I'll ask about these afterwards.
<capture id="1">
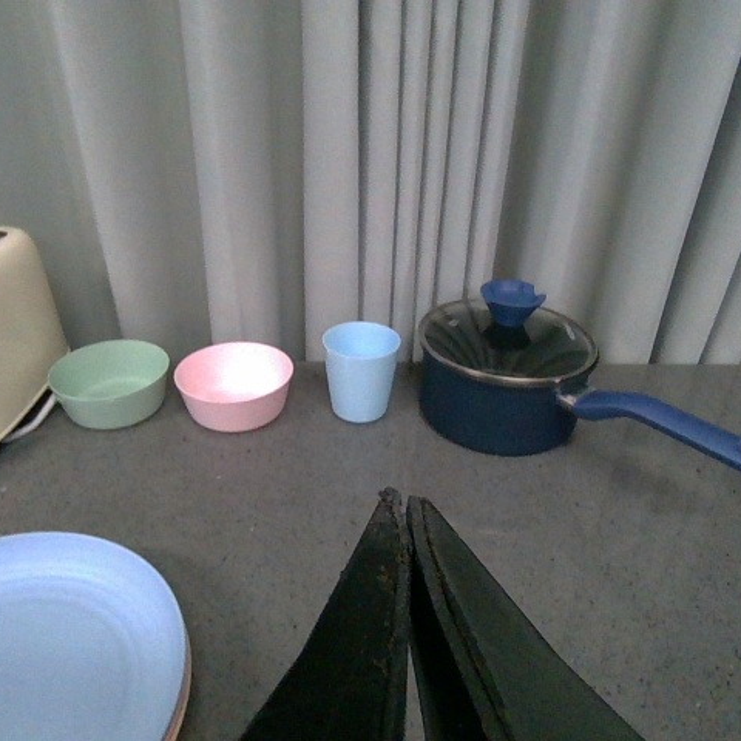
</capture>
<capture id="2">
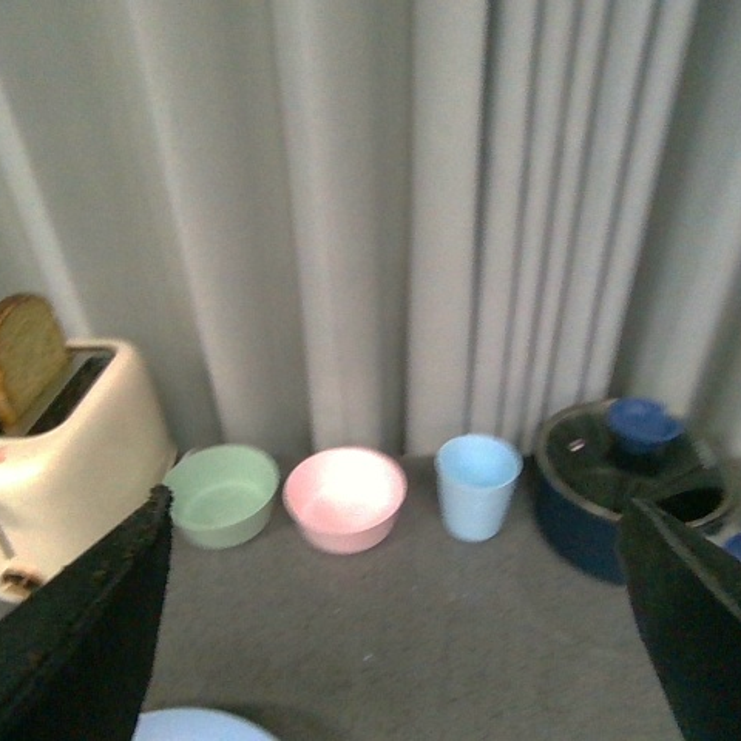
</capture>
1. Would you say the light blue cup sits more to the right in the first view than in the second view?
no
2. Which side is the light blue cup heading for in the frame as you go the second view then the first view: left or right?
left
